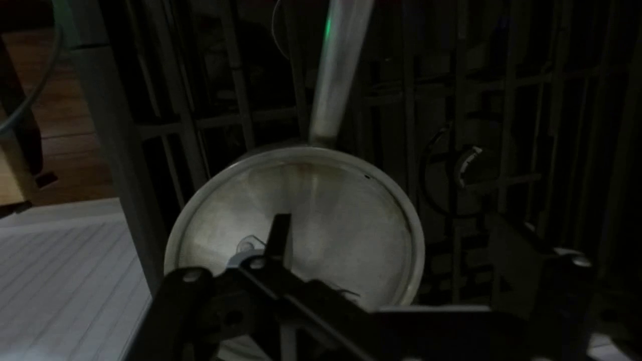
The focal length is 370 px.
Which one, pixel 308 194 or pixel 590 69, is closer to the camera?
pixel 308 194

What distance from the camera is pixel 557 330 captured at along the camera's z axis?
7.8cm

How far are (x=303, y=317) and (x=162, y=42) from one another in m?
0.284

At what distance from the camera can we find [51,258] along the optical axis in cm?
96.7

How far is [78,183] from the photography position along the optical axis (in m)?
1.281

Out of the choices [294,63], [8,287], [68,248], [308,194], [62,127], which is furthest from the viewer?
[62,127]

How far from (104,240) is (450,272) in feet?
3.131

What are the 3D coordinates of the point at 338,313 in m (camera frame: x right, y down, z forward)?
(0.003, 0.030, 0.085)

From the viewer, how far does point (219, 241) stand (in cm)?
26.8

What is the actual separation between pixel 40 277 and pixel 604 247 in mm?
1137

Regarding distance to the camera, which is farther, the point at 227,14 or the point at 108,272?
the point at 108,272

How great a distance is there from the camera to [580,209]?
1.447ft

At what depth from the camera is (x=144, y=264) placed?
1.197ft

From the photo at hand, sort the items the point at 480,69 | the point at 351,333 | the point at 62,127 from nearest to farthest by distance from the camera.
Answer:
the point at 351,333, the point at 480,69, the point at 62,127

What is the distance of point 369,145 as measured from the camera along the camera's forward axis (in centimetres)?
37.2

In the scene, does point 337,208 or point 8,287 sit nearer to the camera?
point 337,208

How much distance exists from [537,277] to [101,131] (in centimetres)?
33.6

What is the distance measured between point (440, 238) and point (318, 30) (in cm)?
29.9

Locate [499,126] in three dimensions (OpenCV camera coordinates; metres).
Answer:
(0.186, -0.059, 0.389)

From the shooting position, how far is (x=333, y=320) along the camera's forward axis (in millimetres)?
83

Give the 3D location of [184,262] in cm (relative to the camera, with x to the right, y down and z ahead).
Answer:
(-10.0, 5.8, 26.5)

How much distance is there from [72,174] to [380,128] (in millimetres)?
1287

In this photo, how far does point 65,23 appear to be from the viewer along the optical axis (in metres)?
0.287
